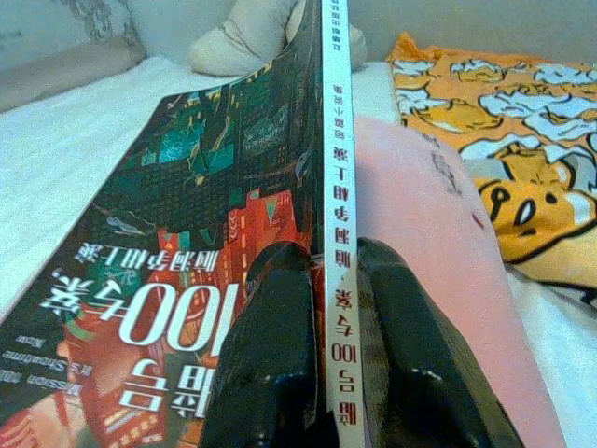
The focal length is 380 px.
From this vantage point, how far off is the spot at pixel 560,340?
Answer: Its depth is about 259mm.
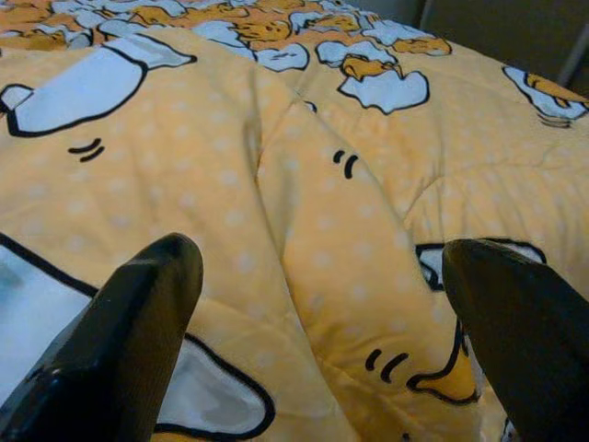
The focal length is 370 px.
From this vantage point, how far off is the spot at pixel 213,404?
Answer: Its depth is about 205mm.
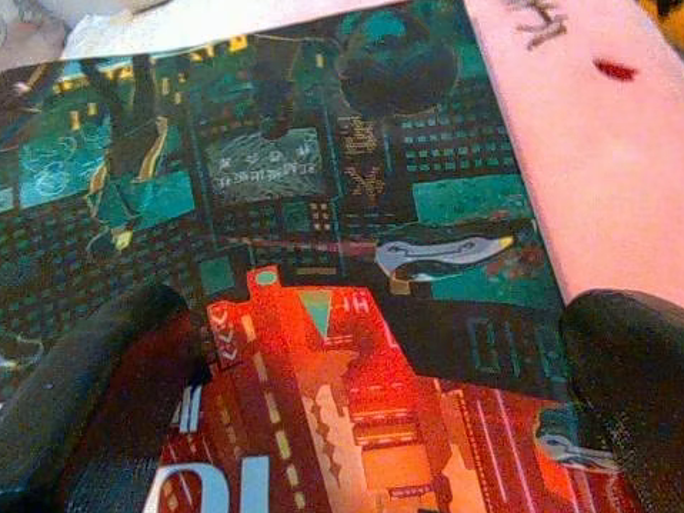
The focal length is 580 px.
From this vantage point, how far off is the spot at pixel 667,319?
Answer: Its depth is about 79mm.
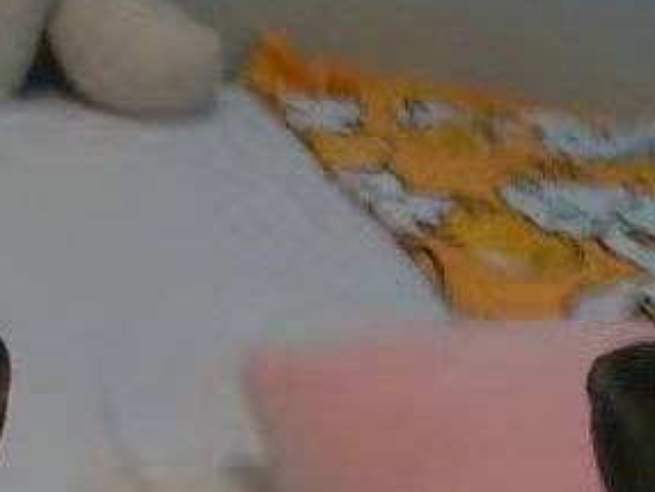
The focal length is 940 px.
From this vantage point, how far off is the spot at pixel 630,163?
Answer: Its depth is about 1146mm.
